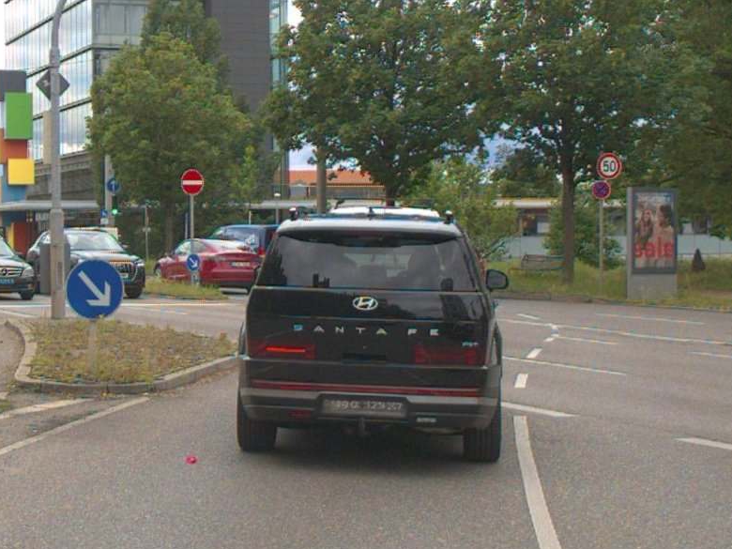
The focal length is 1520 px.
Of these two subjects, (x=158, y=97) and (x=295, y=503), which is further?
(x=158, y=97)

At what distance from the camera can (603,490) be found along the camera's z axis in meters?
10.6

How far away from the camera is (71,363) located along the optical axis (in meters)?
17.1

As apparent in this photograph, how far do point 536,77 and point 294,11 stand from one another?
36.3 feet

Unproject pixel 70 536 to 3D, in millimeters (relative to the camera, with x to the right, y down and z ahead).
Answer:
(-1580, 1344, 8056)

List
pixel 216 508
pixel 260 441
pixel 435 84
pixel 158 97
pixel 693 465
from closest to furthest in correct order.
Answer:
pixel 216 508 < pixel 260 441 < pixel 693 465 < pixel 435 84 < pixel 158 97

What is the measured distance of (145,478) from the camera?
10.3m

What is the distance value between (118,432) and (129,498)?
322 centimetres

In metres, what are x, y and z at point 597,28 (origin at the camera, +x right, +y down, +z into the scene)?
(5.90, -6.03, 39.87)

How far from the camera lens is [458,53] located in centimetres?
3981

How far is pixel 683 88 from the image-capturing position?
1478 inches

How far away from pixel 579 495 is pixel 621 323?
1968 centimetres

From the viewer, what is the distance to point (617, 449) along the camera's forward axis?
1267 centimetres

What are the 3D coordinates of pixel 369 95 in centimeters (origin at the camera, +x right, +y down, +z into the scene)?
(8, -489, 4355)

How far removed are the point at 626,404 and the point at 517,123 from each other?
23.0m

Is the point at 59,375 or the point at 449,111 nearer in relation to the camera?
the point at 59,375

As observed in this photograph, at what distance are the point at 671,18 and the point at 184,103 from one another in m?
22.4

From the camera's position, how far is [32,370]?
1658 cm

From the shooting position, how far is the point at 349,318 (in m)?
9.80

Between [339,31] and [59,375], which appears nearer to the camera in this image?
[59,375]

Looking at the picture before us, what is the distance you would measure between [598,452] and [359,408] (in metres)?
3.15

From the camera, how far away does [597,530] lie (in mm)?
9017

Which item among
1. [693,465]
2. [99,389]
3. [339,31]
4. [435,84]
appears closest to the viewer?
[693,465]
